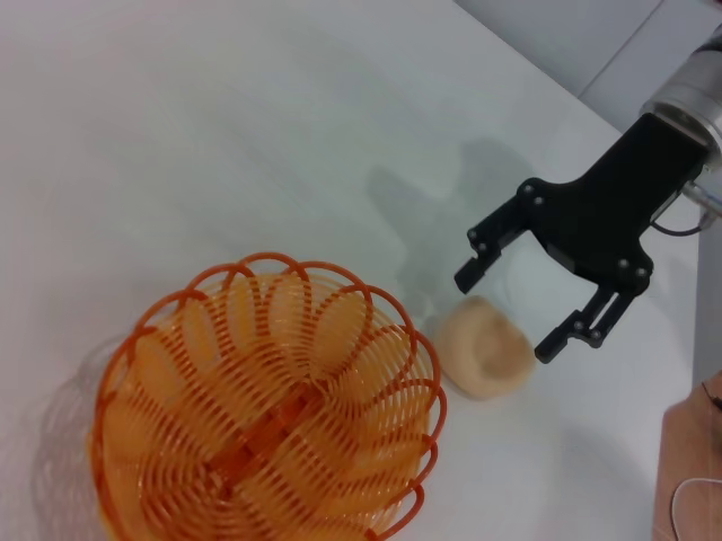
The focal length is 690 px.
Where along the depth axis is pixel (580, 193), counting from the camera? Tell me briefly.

Maybe 383mm.

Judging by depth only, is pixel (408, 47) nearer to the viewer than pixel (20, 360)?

Nope.

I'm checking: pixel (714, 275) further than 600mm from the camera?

Yep.

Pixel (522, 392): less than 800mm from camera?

Yep.

